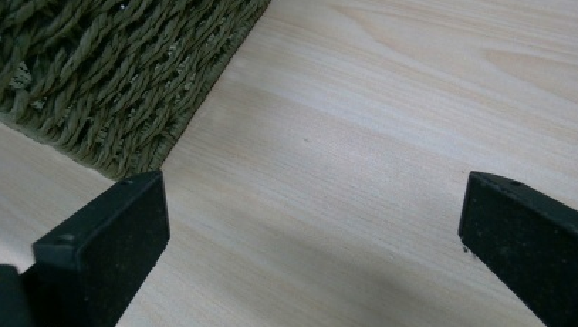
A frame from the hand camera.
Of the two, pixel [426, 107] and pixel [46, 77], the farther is pixel [426, 107].
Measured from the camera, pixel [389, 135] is 15.1 cm away.
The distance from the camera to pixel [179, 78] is 15.0 cm.
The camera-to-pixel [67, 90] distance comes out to 11.0 cm.
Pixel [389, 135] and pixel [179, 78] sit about 10.6 cm from each other.
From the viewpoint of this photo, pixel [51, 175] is 16.9 cm away.
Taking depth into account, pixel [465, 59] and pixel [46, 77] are 18.6 cm apart.
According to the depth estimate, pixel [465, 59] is 16.2 cm from the camera.
